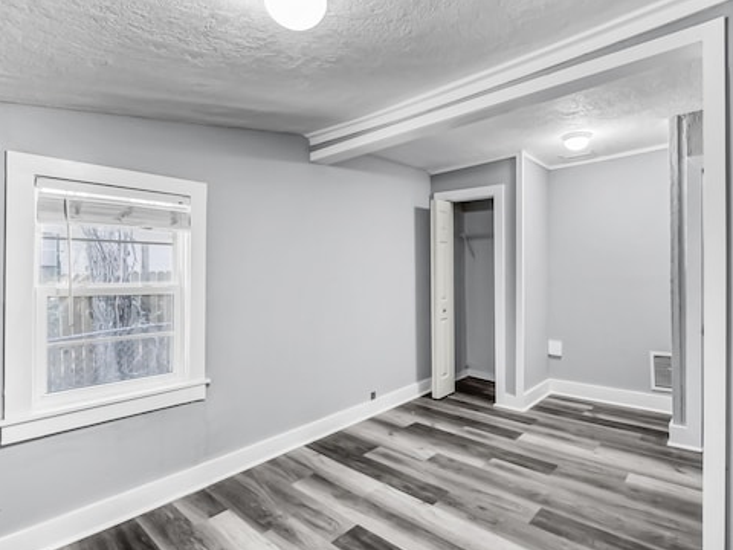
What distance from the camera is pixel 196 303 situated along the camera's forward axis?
2837 mm

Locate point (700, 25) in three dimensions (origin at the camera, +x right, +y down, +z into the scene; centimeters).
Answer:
(130, -98, 147)

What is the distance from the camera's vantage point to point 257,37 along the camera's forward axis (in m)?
1.77

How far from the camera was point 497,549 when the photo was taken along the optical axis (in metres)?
2.03

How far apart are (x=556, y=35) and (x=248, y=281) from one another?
243cm

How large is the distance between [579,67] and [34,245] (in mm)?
2836

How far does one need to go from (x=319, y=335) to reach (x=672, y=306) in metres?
2.89

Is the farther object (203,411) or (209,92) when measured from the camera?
(203,411)

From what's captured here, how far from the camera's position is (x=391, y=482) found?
2760mm

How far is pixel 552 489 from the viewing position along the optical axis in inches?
99.8

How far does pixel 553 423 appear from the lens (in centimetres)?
356

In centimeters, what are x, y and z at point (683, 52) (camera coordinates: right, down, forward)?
(129, -91, 154)

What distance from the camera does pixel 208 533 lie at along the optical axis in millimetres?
2341

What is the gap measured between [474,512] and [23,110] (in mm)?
3235

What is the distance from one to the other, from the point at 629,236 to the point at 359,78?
3.19 metres

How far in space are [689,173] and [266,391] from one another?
3.64 m

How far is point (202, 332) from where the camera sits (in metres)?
2.87

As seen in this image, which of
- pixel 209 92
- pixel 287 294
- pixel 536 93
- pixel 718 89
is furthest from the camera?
pixel 287 294

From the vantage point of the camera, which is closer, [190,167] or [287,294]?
[190,167]

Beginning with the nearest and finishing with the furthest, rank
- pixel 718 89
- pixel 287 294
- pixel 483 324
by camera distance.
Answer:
pixel 718 89, pixel 287 294, pixel 483 324

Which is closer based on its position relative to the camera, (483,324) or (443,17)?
(443,17)

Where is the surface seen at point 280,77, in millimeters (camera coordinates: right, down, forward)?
(-428, -1012, 2165)

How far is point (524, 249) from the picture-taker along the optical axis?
3.88m
